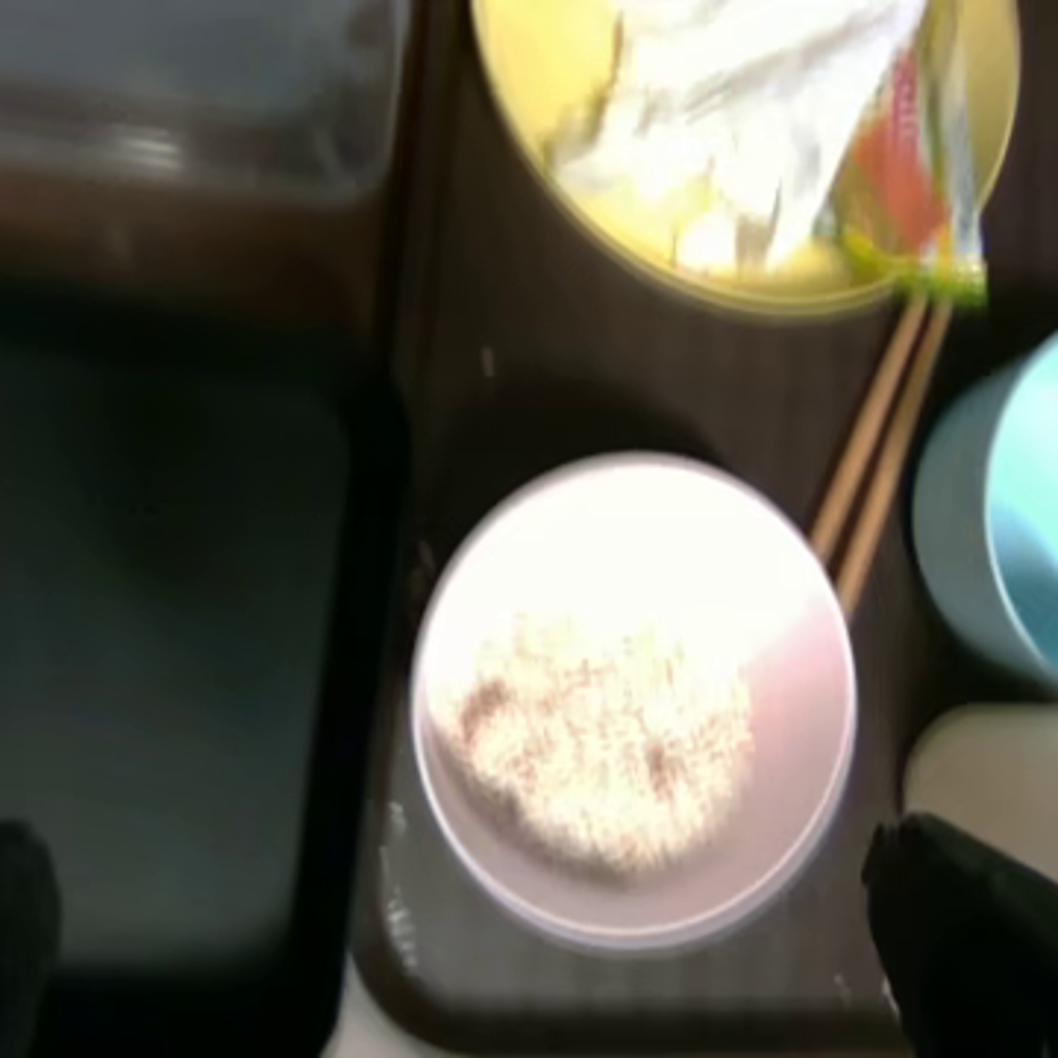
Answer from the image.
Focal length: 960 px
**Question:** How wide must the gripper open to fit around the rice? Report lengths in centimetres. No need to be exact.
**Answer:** roughly 8 cm

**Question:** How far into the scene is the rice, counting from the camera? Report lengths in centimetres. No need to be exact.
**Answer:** roughly 27 cm

